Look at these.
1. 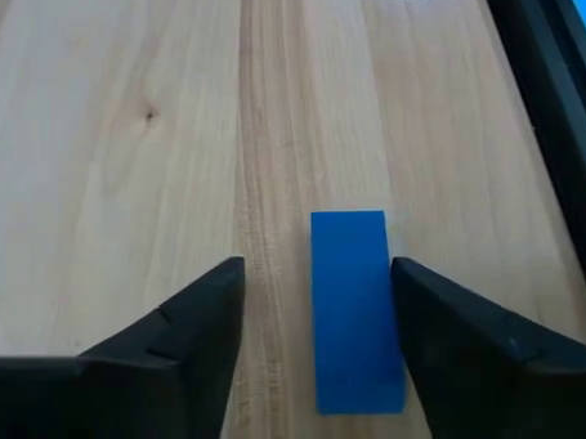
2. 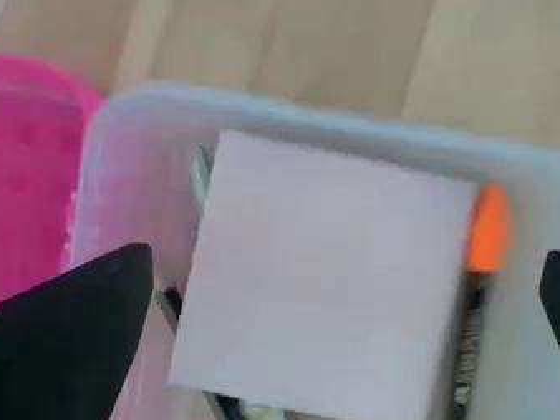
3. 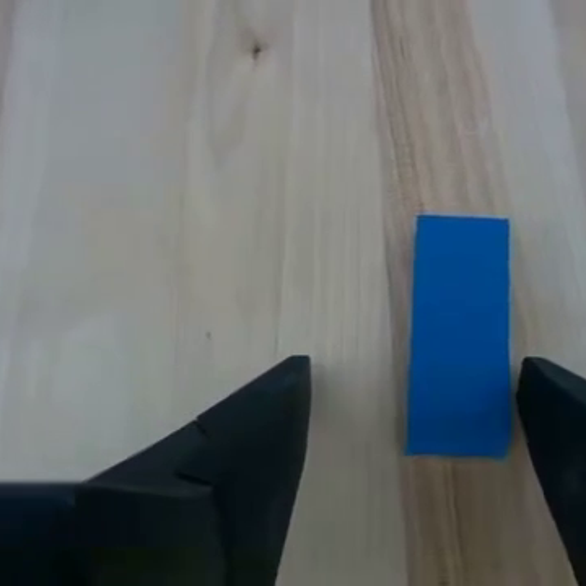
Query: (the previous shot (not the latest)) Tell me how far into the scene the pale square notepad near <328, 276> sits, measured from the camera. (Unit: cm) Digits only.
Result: 15.6
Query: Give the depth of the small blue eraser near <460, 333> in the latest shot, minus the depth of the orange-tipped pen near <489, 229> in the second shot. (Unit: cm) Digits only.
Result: -4.2
